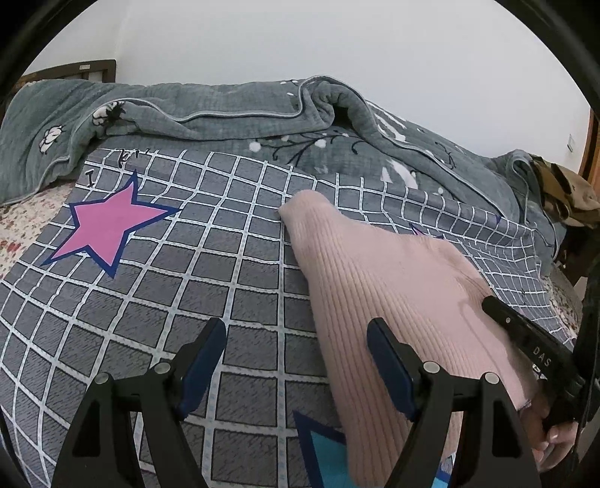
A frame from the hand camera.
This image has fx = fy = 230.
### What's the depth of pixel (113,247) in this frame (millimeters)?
181 mm

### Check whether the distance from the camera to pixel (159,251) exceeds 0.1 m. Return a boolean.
True

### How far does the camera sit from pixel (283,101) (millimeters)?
349 mm

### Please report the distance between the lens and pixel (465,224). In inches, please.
14.7 in

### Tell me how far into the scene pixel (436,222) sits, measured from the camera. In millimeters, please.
384 mm

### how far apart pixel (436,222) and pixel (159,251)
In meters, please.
0.449 m

